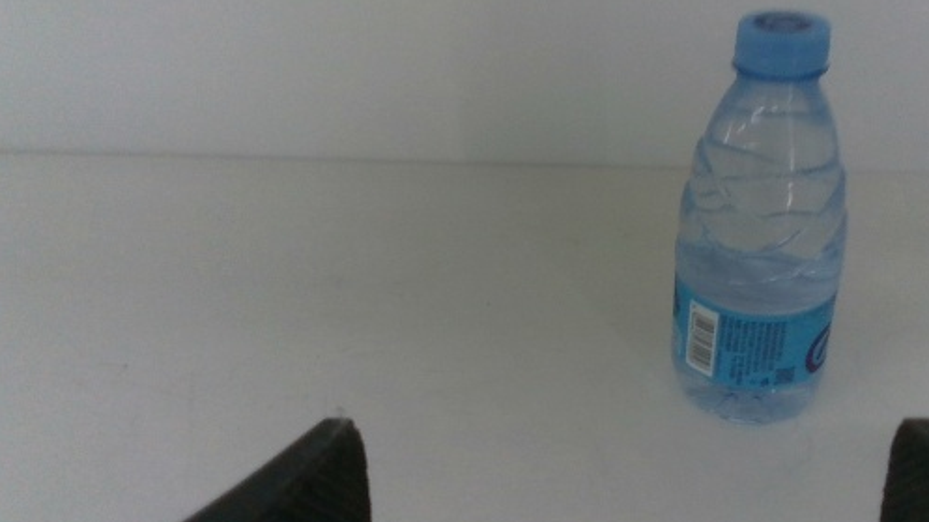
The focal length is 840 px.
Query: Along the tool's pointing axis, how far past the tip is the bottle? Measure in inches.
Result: 7.4 in
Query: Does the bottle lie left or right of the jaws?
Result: right
